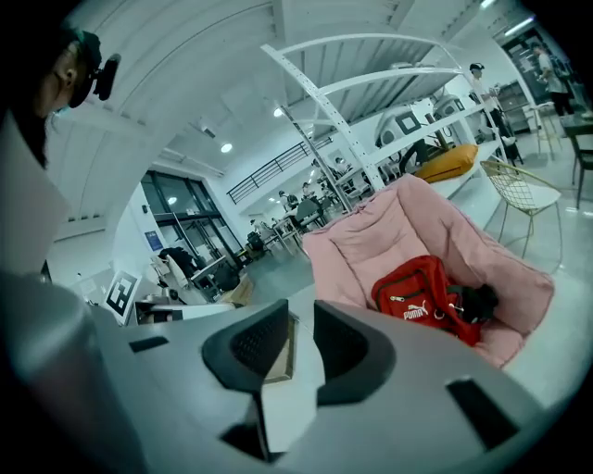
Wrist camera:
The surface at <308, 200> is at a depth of 2.44 m.
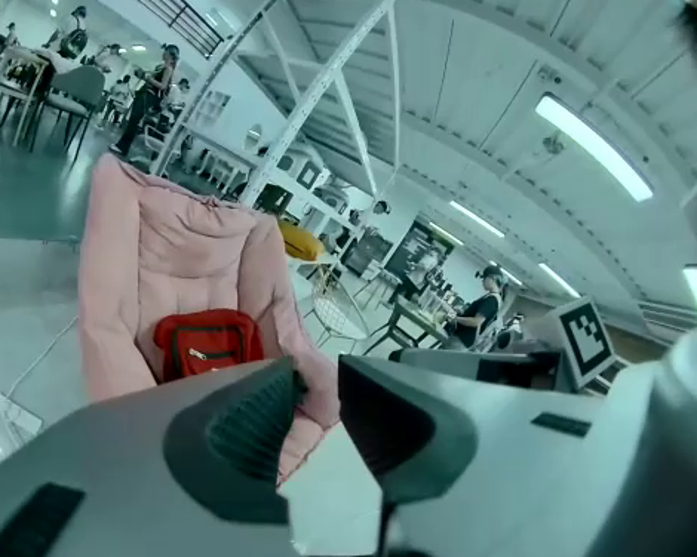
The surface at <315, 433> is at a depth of 0.60 m.
